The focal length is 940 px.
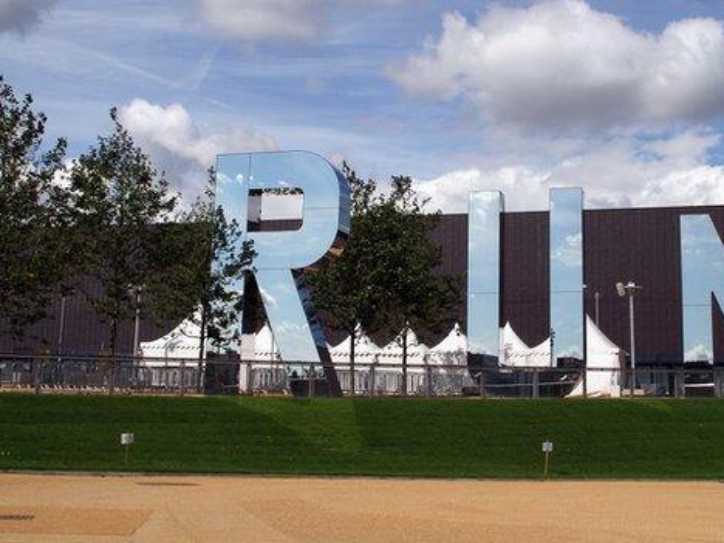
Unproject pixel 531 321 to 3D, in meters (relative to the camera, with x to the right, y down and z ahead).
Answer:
(11.76, 3.44, 64.89)

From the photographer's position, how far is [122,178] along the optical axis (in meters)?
40.0

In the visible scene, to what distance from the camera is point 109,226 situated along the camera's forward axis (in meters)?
39.4

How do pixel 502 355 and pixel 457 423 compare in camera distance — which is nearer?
pixel 457 423

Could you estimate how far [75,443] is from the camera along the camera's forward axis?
26.9 metres

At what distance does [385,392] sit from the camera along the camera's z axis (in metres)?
34.5

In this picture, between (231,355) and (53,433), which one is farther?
(231,355)

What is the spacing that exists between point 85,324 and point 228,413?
47.2 m

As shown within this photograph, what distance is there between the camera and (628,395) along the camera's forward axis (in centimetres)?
3660

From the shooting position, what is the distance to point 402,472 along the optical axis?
998 inches

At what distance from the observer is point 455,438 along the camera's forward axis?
29428mm

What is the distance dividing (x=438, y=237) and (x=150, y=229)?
29692mm

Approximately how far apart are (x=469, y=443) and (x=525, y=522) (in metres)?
13.1

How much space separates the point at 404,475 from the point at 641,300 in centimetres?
4282

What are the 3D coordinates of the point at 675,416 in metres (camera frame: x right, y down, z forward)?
(11.03, 5.12, 32.80)

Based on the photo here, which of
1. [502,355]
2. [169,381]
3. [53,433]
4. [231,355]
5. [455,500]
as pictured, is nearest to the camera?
[455,500]

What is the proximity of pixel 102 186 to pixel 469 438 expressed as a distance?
19.3m

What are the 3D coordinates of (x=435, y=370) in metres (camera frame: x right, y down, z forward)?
(2.76, 3.72, 35.17)

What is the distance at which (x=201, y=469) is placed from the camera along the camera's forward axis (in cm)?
2444

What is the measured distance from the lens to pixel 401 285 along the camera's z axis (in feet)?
139

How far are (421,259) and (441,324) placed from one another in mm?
3475

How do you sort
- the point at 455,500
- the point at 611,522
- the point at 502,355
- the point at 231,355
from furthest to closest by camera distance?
the point at 502,355 → the point at 231,355 → the point at 455,500 → the point at 611,522

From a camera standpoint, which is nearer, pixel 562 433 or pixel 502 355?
pixel 562 433
